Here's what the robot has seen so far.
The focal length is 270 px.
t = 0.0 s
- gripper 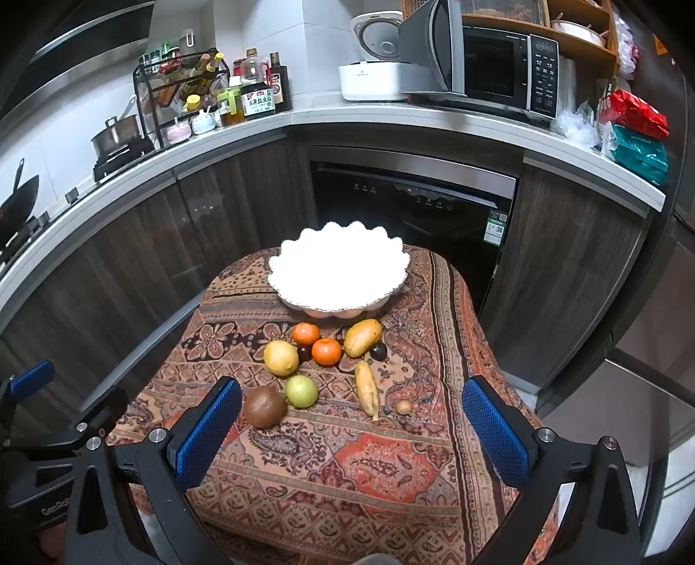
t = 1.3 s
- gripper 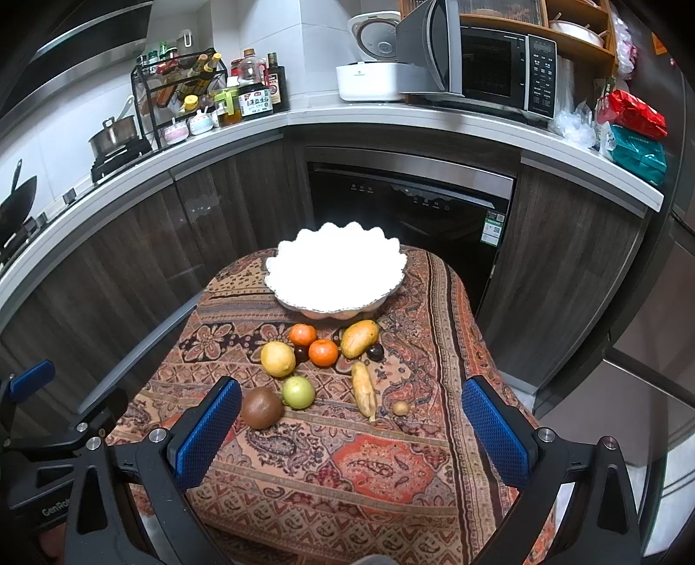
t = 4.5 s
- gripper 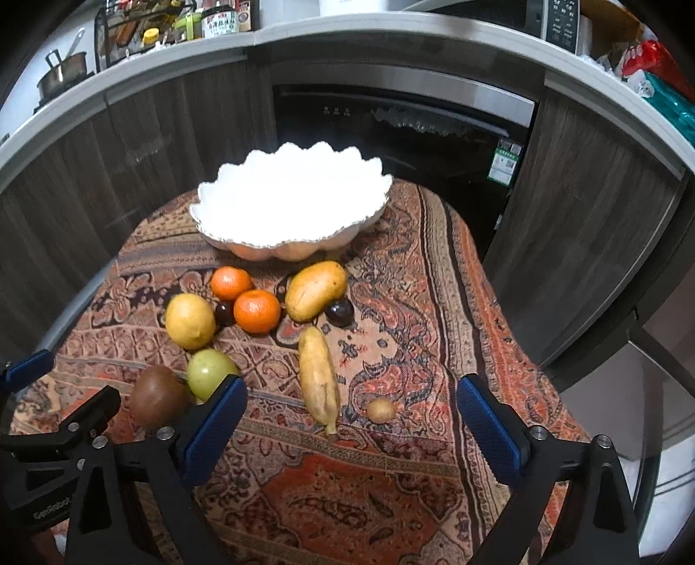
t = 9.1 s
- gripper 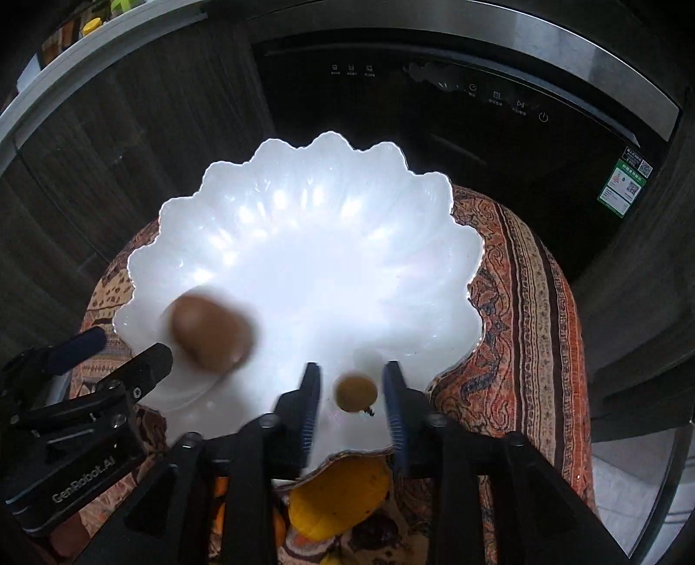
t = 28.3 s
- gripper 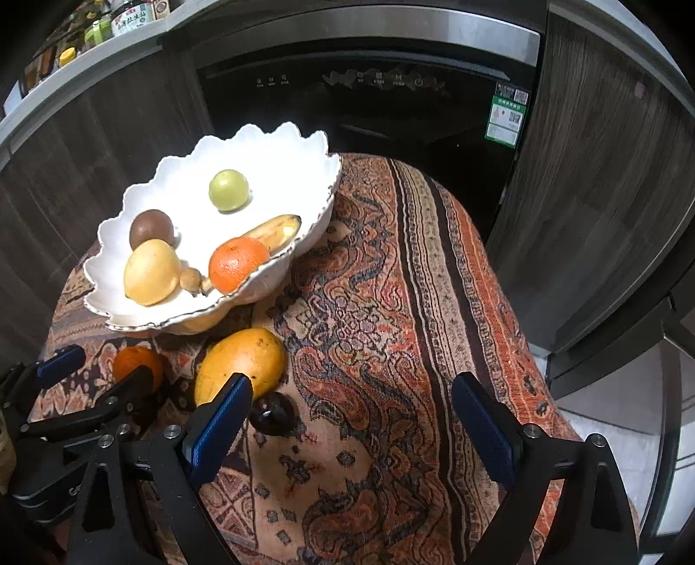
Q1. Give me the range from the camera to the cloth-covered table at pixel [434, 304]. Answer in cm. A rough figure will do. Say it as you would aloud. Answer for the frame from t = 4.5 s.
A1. Twenty-nine centimetres

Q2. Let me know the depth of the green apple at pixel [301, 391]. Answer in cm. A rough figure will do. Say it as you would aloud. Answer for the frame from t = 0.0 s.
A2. Thirty-six centimetres

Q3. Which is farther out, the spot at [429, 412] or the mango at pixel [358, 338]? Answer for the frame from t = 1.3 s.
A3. The mango at pixel [358, 338]

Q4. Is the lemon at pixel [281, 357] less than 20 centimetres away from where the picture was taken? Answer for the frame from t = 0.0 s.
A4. No

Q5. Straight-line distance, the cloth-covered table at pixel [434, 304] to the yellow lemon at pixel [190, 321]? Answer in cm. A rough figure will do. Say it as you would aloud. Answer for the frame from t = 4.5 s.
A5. Twenty-five centimetres

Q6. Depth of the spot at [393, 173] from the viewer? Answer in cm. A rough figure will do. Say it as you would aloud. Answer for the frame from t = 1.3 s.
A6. Sixty-two centimetres

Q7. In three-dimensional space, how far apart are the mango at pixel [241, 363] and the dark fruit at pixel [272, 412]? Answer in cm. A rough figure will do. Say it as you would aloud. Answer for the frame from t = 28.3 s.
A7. Four centimetres

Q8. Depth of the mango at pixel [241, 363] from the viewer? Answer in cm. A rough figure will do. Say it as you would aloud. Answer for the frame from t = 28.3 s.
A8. Fifteen centimetres

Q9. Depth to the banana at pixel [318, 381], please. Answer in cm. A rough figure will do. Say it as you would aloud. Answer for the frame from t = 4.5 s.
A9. Twenty-one centimetres

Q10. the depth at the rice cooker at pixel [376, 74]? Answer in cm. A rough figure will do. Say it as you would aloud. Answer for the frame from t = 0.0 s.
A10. Sixty-four centimetres

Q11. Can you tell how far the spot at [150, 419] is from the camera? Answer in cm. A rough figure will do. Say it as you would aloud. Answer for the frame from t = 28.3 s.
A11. Sixteen centimetres

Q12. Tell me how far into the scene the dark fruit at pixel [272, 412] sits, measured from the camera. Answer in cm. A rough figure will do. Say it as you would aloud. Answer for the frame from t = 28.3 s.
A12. Fifteen centimetres

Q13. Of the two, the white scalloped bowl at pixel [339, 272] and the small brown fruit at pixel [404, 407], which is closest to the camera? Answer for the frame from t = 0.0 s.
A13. The small brown fruit

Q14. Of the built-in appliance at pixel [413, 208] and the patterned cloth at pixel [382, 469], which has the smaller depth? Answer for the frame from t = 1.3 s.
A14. The patterned cloth

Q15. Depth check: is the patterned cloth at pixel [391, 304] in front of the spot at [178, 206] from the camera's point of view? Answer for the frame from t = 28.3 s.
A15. Yes

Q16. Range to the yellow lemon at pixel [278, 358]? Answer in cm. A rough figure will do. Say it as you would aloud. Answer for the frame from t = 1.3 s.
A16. Thirty-nine centimetres

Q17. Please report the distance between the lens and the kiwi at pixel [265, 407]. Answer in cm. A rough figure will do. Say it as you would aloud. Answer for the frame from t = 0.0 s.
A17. Thirty-four centimetres

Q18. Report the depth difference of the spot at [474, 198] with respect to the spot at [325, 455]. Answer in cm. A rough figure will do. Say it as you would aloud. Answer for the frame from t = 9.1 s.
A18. Fourteen centimetres

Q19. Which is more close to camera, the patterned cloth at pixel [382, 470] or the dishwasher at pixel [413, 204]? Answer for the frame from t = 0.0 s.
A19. The patterned cloth

